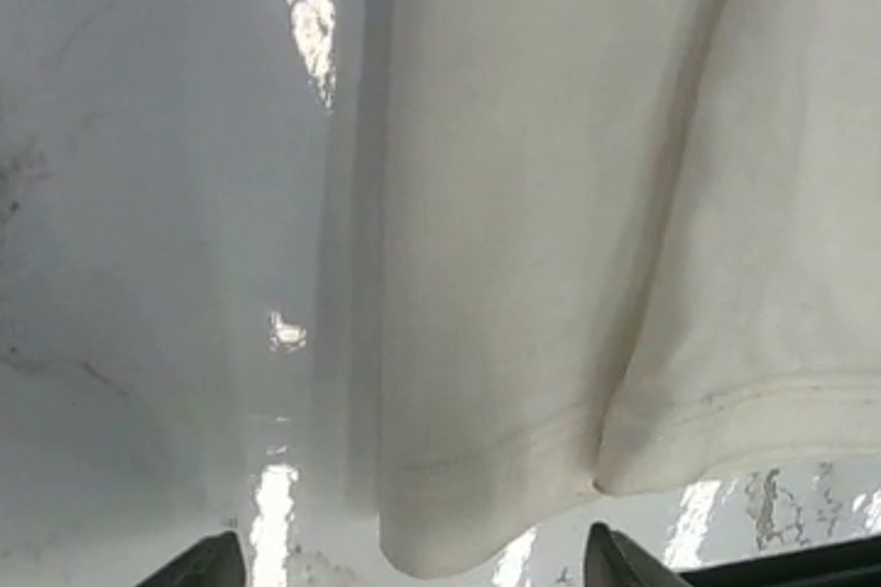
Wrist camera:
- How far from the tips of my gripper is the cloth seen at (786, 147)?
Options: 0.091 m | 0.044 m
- 0.091 m
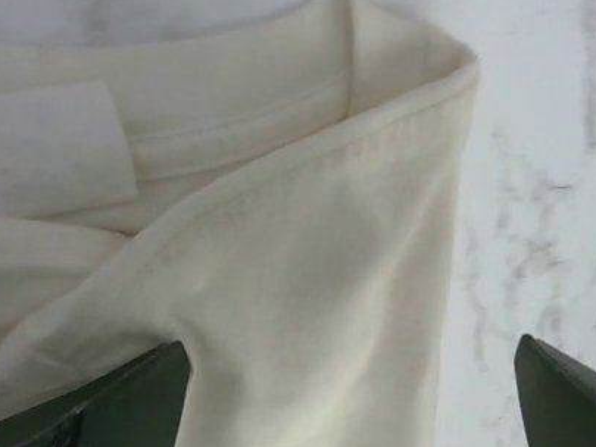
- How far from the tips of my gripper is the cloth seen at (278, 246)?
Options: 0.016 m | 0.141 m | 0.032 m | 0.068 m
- 0.032 m
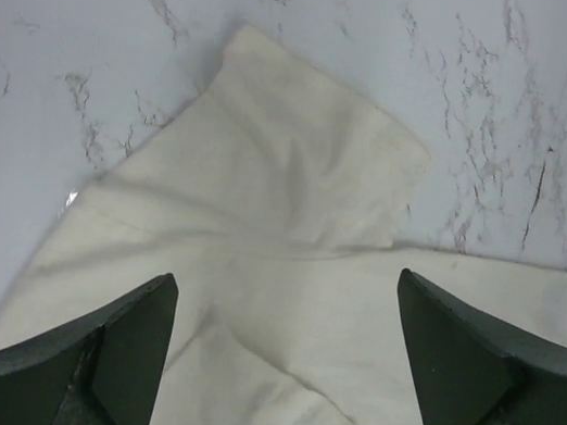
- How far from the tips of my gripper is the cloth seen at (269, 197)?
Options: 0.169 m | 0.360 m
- 0.169 m
